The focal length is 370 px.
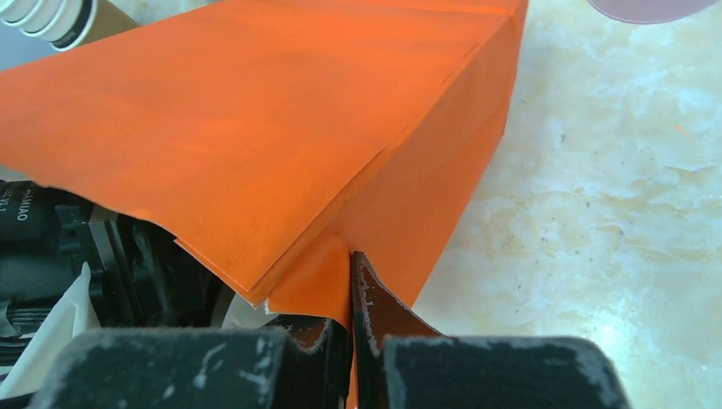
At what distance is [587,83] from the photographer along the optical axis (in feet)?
0.957

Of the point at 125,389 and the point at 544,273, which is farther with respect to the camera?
the point at 544,273

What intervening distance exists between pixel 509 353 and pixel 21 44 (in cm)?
83.2

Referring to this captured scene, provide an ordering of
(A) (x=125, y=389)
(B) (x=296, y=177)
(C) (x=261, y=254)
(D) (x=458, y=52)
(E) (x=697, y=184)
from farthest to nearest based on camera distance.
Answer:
(E) (x=697, y=184)
(D) (x=458, y=52)
(B) (x=296, y=177)
(C) (x=261, y=254)
(A) (x=125, y=389)

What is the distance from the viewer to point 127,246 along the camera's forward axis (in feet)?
0.373

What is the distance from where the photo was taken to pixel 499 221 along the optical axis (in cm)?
30.2

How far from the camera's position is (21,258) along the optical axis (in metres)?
0.121

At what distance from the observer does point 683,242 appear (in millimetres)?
253

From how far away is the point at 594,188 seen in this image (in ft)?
0.914

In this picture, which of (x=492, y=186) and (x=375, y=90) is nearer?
(x=375, y=90)

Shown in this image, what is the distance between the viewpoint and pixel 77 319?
0.107m

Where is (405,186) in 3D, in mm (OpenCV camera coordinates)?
(18, -7, 151)

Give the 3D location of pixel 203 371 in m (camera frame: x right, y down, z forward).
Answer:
(-0.014, 0.014, 0.032)

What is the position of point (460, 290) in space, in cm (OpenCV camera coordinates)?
(8.3, 7.2, 30.6)

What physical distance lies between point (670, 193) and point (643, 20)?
0.134m

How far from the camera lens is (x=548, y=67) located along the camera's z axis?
0.305 m

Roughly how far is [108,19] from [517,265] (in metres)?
0.525

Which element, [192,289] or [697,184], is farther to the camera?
[697,184]

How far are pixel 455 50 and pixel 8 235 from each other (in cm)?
20.4

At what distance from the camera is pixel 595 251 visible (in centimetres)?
27.2

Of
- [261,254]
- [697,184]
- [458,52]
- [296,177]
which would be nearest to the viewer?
[261,254]

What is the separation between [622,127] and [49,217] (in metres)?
0.347

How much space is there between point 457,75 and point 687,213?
20.9 centimetres
